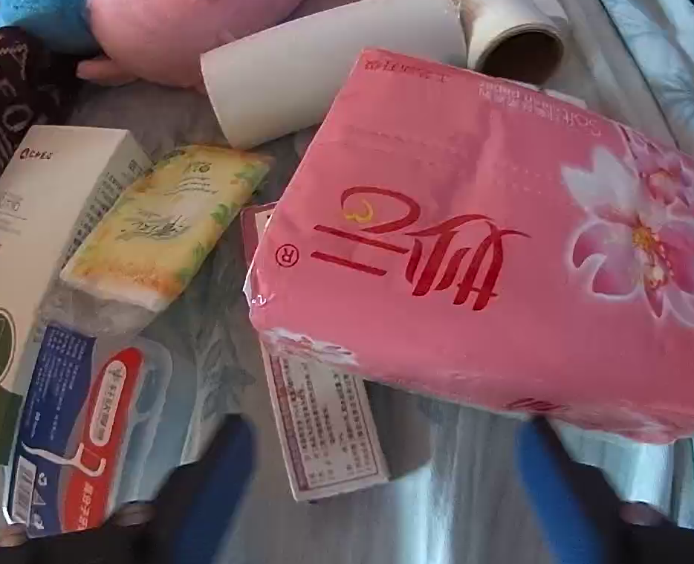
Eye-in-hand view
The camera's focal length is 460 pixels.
1. Which of the surface at 570,156 or the surface at 255,527 is the shorter distance from the camera? Answer in a sentence.
Comparing the surface at 570,156 and the surface at 255,527, the smaller distance from the camera belongs to the surface at 570,156.
2. Does the surface at 480,554 fall at a range of less than 4.5cm from the camera? (Y/N)
N
3. Give me the direct distance from the surface at 480,554 to the surface at 570,156. (in cm) Answer in a sentence.
Taking depth into account, the surface at 480,554 and the surface at 570,156 are 11.1cm apart.
4. Can you tell how far the surface at 39,482 is from the camera, in cm? Answer in a sentence.
Measured from the camera, the surface at 39,482 is 11.5cm away.
5. Length of the straight line joining the surface at 39,482 and the surface at 255,527, in cm? Answer in a sentence.
Measured point to point, the surface at 39,482 and the surface at 255,527 are 7.4cm apart.
6. What is the true 3D distance from the surface at 115,443 to the surface at 368,397, in cm? Answer in a sentence.
The vector from the surface at 115,443 to the surface at 368,397 has a length of 7.9cm.
7. Tell me the distance from the viewpoint to the surface at 115,443. (in cm) Answer in a sentence.
Measured from the camera, the surface at 115,443 is 11.8cm away.
8. What's the depth of the surface at 259,457 in this frame, in cm? Answer in a sentence.
The surface at 259,457 sits 13.4cm from the camera.
